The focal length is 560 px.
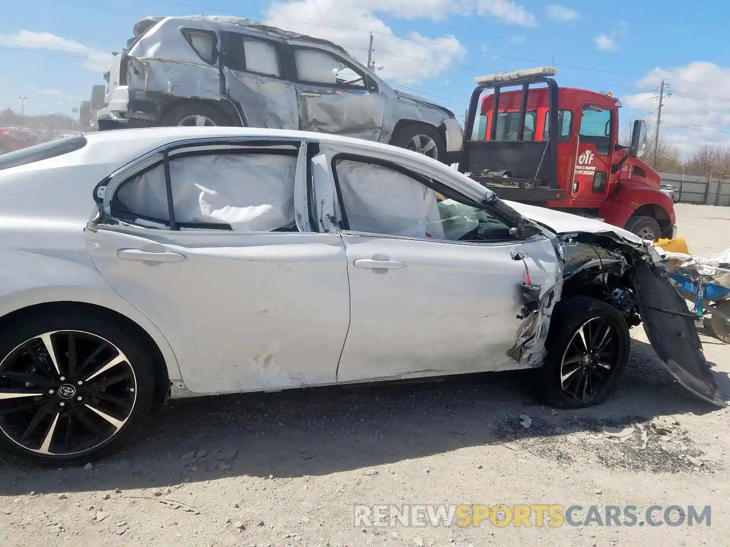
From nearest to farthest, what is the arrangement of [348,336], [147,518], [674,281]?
[147,518] < [348,336] < [674,281]

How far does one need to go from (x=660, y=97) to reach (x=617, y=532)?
63180 mm

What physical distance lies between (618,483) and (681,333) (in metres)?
1.70

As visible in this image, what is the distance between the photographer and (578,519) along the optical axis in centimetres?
267

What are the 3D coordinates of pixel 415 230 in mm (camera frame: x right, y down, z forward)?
(305, -256, 3363)

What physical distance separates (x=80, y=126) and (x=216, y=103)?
4.64 m

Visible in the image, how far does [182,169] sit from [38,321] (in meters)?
0.99

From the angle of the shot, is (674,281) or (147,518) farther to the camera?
(674,281)

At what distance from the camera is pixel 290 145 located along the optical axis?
3076 mm

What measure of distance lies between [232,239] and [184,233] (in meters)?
0.23

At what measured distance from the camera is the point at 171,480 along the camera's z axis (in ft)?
8.94

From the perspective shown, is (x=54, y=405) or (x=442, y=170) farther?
(x=442, y=170)

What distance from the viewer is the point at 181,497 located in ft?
8.54

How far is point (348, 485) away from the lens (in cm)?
278

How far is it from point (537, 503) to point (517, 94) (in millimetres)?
7116

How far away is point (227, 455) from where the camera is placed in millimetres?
2961

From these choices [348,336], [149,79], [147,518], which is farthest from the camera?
[149,79]

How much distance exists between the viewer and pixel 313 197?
120 inches

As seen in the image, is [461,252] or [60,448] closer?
[60,448]

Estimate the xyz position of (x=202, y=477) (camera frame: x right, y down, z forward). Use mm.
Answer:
(-797, 1006, 2758)

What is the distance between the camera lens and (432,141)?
817 cm

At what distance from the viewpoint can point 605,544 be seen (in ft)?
8.23

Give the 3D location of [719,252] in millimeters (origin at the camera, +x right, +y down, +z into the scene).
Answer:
(6979, -417, 11039)
